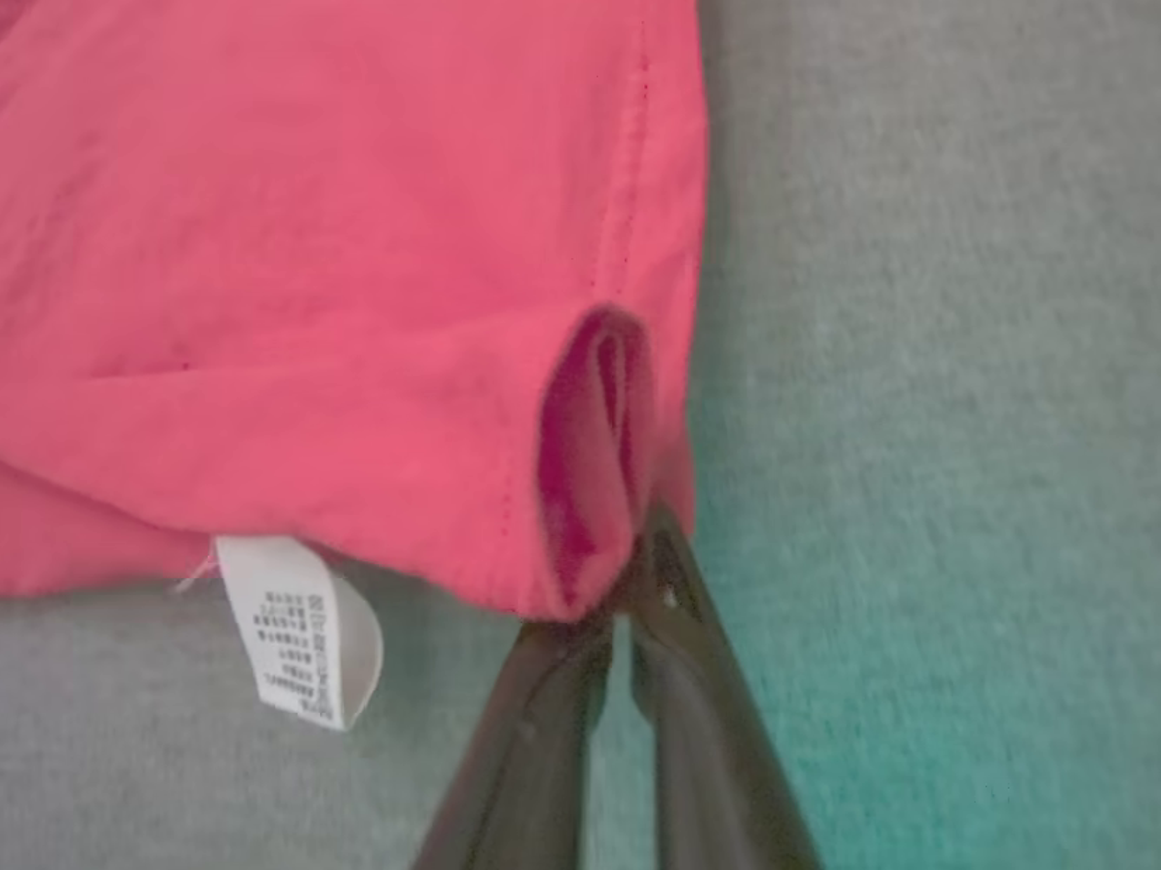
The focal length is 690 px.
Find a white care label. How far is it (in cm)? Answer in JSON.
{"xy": [309, 625], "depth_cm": 12.0}
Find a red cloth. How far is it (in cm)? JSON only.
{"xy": [209, 236], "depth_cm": 16.8}
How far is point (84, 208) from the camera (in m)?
0.183
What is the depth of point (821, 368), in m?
0.127
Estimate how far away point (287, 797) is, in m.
0.134
